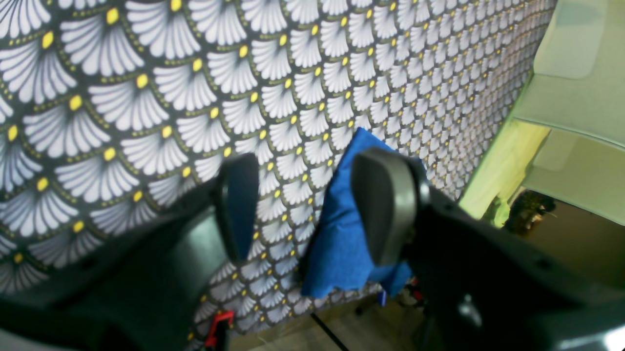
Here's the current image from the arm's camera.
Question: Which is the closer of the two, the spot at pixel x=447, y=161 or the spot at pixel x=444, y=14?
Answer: spot at pixel x=444, y=14

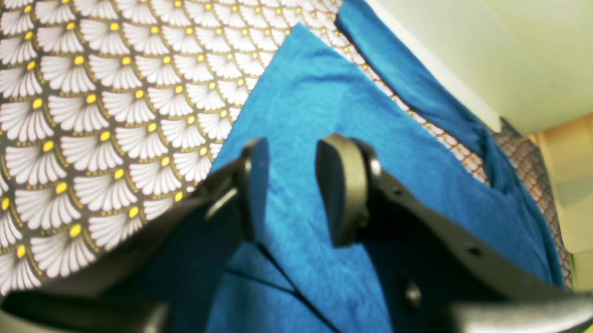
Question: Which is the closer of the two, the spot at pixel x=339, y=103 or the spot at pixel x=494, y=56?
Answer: spot at pixel x=339, y=103

